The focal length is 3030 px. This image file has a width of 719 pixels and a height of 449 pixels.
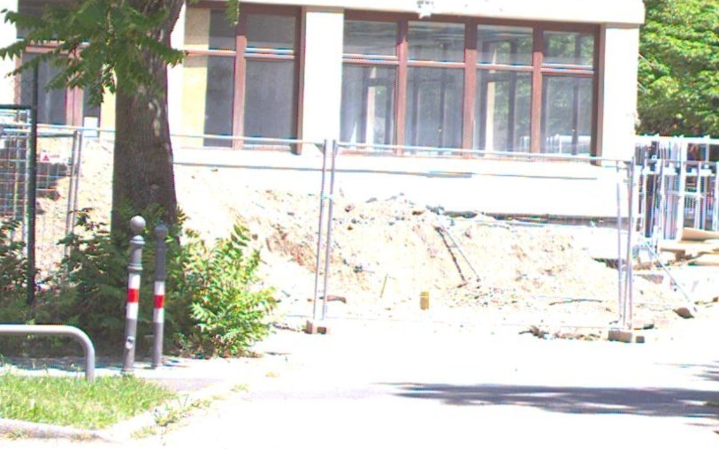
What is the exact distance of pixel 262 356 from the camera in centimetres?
2337

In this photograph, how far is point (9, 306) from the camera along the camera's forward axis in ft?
75.1

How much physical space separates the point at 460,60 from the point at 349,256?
42.3 feet

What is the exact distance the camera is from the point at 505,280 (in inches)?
1612

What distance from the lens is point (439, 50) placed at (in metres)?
53.3

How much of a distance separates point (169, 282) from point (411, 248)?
21903mm

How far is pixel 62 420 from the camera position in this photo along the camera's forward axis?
15.9 meters

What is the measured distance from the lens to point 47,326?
22785 mm

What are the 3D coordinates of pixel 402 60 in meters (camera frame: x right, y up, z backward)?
(0.76, 2.85, -53.01)

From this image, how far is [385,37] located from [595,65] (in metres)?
7.05

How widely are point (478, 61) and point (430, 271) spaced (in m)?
14.2

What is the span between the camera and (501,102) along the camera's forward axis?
53777mm

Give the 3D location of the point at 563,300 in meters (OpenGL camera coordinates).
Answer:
(2.67, -0.98, -39.58)

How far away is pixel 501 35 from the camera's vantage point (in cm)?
5372

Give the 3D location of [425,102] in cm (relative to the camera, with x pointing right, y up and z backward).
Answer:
(116, 212, -5315)

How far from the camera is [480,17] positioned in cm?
5360
